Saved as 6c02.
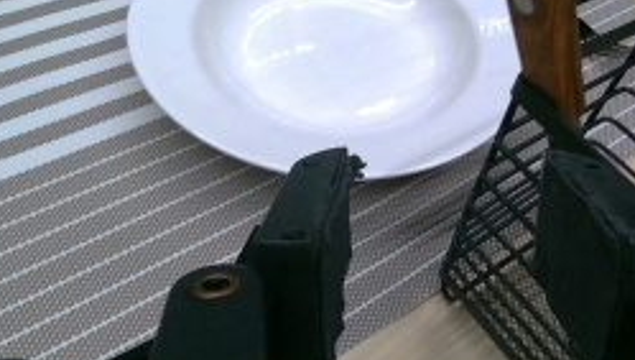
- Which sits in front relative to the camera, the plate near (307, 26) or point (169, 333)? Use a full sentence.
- Looking at the plate near (307, 26) and point (169, 333), the camera sits closer to point (169, 333).
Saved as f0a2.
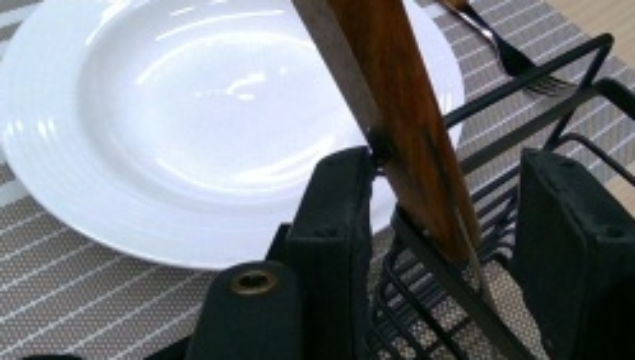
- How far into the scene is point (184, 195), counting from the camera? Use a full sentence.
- Point (184, 195) sits 25.4 cm from the camera.
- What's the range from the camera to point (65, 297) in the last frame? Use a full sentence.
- By my estimate, point (65, 297) in the last frame is 23.9 cm from the camera.
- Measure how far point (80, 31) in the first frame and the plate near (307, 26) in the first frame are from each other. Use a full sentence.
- In the real scene, point (80, 31) in the first frame and the plate near (307, 26) in the first frame are separated by 12.6 cm, point to point.
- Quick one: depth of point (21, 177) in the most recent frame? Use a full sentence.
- Seen from the camera, point (21, 177) in the most recent frame lies at a depth of 22.8 cm.
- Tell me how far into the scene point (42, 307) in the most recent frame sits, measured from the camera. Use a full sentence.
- Measured from the camera, point (42, 307) in the most recent frame is 23.7 cm away.
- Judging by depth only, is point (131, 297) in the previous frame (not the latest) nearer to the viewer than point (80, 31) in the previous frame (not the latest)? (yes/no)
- Yes.
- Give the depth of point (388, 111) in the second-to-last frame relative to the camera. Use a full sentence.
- Point (388, 111) in the second-to-last frame is at a depth of 29.1 cm.
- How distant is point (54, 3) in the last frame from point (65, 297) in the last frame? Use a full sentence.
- The segment joining point (65, 297) in the last frame and point (54, 3) in the last frame has a length of 14.3 cm.
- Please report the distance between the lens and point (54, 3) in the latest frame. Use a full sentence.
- Point (54, 3) in the latest frame lies at roughly 28.7 cm from the camera.
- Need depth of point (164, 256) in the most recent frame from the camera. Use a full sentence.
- Point (164, 256) in the most recent frame appears at a camera distance of 21.1 cm.
